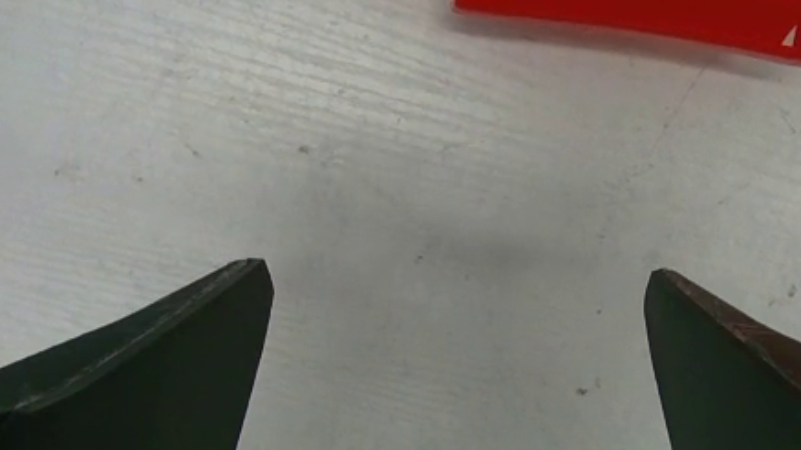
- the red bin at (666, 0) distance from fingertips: 11 cm
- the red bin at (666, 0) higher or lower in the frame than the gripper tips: higher
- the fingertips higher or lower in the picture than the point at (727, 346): higher
